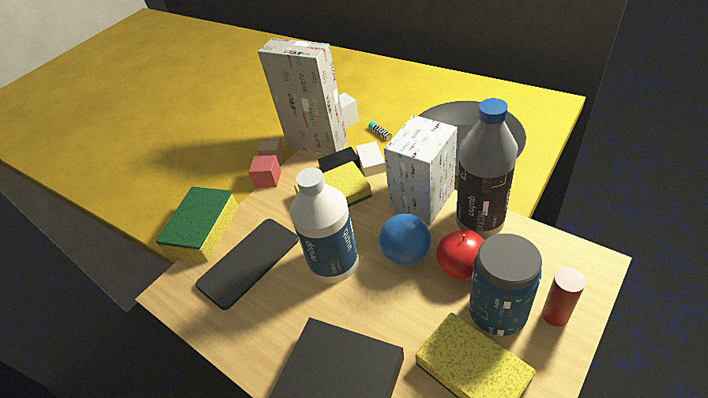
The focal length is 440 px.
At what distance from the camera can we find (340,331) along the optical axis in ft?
1.64

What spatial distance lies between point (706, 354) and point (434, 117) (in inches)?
46.32

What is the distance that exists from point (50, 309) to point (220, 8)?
1.32 m

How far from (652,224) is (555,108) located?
1138 millimetres

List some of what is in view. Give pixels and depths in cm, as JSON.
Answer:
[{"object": "ball", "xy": [404, 239], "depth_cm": 53.7}, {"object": "sponge", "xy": [472, 362], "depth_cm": 46.1}, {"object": "bottle", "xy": [486, 170], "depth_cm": 50.6}, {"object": "box", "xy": [305, 94], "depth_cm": 67.0}]

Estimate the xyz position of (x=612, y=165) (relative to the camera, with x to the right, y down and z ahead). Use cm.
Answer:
(106.2, -13.8, 181.2)

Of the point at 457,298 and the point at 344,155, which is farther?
the point at 344,155

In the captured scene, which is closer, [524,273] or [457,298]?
[524,273]

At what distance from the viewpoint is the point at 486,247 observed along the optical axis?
0.45 meters

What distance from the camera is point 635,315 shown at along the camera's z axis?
4.526 ft

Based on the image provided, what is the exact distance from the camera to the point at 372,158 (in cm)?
70.3

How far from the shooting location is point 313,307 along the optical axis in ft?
1.83

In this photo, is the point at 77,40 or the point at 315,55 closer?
the point at 315,55

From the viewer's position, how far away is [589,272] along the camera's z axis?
540mm

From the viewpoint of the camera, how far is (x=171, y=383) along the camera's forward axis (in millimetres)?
1430

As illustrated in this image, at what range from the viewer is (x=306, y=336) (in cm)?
50.1

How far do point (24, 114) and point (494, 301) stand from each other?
1.07 metres

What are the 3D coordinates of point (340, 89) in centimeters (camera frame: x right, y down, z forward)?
(-2.8, -22.0, 88.7)
